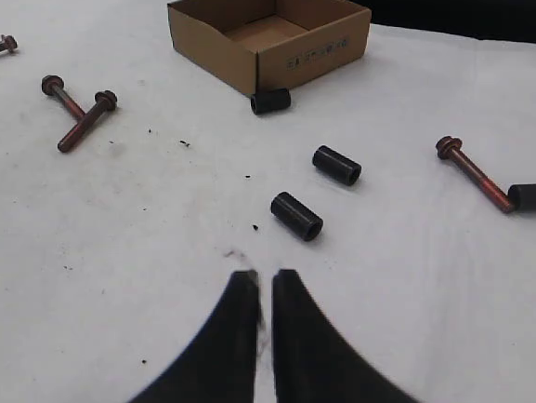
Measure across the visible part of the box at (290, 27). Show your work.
Physical size ≈ 18.5 cm
Edges: (187, 57), (363, 7)
Size in the image = √((363 - 187)² + (57 - 7)²) = 183 px
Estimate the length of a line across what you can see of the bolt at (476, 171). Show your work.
Physical size ≈ 6.2 cm
Edges: (440, 140), (507, 197)
Size in the image = √((507 - 440)² + (197 - 140)²) = 88 px
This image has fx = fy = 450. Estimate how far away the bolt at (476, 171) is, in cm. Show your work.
Distance = focal length · physical size / size in the image = 450 · 6.2 / 88 = 31.7 cm
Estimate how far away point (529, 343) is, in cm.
24.3
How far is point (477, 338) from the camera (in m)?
0.245
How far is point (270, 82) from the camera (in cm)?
40.4
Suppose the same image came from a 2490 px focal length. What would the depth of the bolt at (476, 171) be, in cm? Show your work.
Distance = focal length · physical size / size in the image = 2490 · 6.2 / 88 = 175.4 cm
